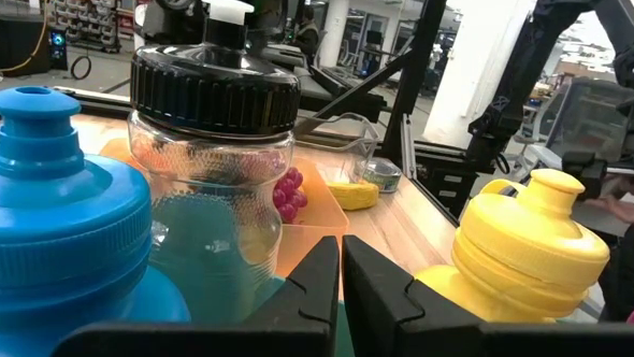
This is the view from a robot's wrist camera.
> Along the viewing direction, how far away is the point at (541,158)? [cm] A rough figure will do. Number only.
147
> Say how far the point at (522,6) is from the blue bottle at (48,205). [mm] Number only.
4734
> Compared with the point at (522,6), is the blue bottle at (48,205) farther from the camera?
no
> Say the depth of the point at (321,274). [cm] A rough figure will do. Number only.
8
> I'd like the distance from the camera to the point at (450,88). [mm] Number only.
4370
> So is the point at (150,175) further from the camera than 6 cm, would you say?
yes
